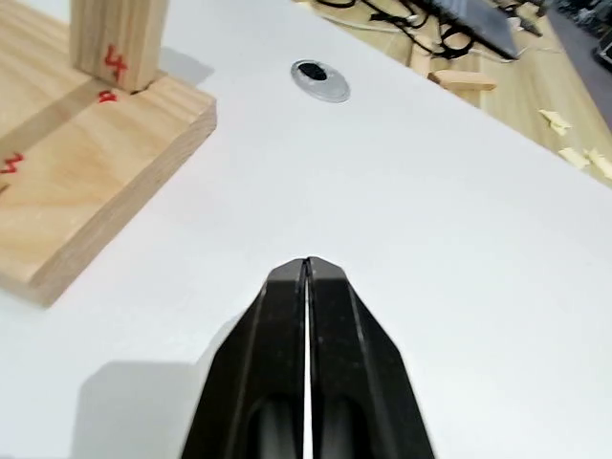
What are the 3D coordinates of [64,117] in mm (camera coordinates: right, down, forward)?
(-119, -64, 143)

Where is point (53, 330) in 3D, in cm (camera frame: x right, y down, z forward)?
(-10.2, 3.4, 11.8)

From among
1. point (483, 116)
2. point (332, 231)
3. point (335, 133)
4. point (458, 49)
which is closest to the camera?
point (332, 231)

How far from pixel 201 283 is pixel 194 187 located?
0.061 m

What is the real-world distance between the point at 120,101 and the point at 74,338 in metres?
0.123

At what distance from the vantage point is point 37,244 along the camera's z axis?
11.2 cm

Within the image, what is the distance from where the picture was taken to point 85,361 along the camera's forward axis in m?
0.116

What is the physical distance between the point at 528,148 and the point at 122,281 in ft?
1.367

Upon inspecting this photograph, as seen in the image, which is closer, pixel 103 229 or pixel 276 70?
pixel 103 229

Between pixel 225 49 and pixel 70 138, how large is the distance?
164mm

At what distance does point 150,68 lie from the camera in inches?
6.47

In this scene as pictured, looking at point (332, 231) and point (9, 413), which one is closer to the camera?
point (9, 413)

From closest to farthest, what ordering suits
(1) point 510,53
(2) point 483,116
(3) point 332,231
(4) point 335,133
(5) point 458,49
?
(3) point 332,231
(4) point 335,133
(2) point 483,116
(5) point 458,49
(1) point 510,53

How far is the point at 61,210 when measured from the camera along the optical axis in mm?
121

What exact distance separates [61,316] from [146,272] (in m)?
0.036

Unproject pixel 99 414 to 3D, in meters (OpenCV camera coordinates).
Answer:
(-0.078, 0.063, 0.109)

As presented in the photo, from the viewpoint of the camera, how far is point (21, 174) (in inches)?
4.82

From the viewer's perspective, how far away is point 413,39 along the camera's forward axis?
0.402m

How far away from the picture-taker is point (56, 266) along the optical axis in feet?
0.381

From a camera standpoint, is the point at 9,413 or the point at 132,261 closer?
the point at 9,413

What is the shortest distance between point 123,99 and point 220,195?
7.1 cm

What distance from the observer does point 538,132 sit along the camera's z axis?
0.391 m

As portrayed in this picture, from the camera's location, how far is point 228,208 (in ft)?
0.561
